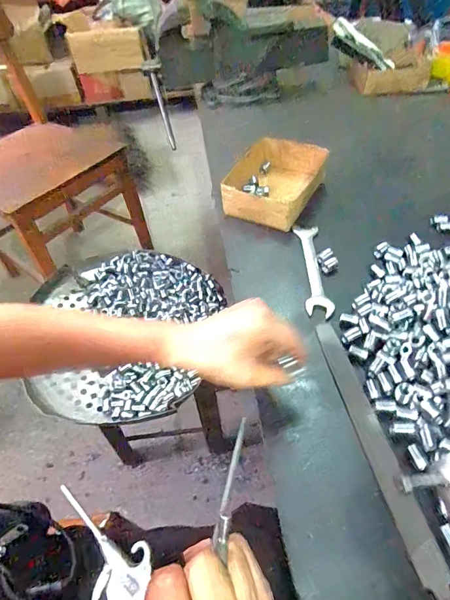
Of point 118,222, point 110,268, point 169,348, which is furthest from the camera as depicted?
point 118,222

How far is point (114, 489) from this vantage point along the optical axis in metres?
0.878

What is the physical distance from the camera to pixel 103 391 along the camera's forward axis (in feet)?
2.037

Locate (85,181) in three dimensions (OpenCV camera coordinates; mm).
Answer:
(-384, -327, 1026)

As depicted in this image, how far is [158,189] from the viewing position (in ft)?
5.616

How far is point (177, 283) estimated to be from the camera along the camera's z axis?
77.6 cm

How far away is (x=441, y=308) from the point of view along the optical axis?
0.401 m

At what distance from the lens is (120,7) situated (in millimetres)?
1896

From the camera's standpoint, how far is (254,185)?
615mm

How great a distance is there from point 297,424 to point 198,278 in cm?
44.3

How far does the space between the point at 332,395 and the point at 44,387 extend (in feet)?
1.633

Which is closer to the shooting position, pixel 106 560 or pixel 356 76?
pixel 106 560

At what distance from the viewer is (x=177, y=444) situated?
0.933 meters

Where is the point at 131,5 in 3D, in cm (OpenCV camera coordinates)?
(-48.9, -153.6, 194.4)

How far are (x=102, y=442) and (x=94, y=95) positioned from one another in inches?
75.08

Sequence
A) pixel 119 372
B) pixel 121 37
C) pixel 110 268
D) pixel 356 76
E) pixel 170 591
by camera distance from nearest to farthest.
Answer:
pixel 170 591
pixel 119 372
pixel 110 268
pixel 356 76
pixel 121 37

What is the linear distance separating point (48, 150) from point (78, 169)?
0.195 m

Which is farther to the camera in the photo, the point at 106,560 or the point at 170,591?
the point at 106,560

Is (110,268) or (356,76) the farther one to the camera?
(356,76)

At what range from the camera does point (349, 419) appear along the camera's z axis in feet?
1.198

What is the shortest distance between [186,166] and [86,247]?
581 millimetres

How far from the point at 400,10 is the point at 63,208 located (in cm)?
127.6

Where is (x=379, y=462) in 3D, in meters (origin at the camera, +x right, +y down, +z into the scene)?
(0.140, 0.147, 0.338)
